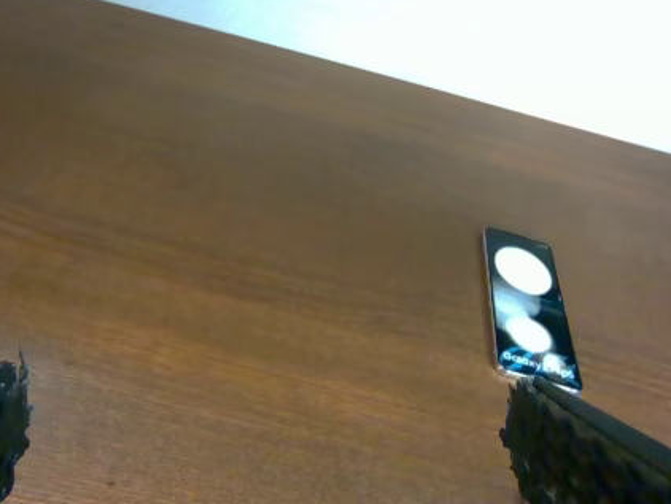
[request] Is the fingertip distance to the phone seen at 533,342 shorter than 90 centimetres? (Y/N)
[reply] Y
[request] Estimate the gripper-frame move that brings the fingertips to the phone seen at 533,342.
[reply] 21.5 centimetres to the right, 21.1 centimetres down and 27.1 centimetres forward
